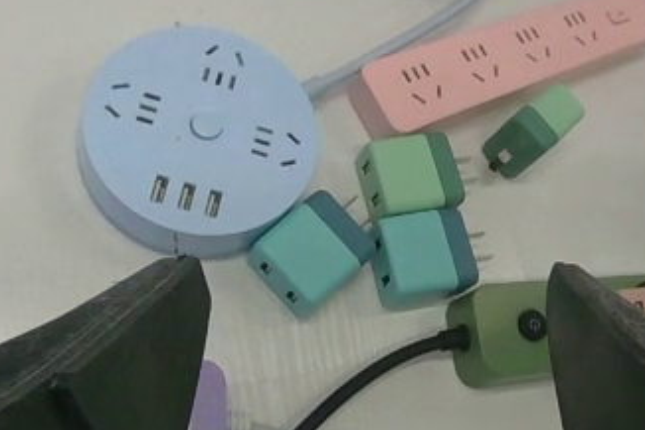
[request] In pixel coordinates, is x of the round blue socket minus x of the pink power strip positive or negative?
[reply] negative
[request] Is pulling the pink power strip to the left in the photo a way to move it away from the round blue socket?
[reply] no
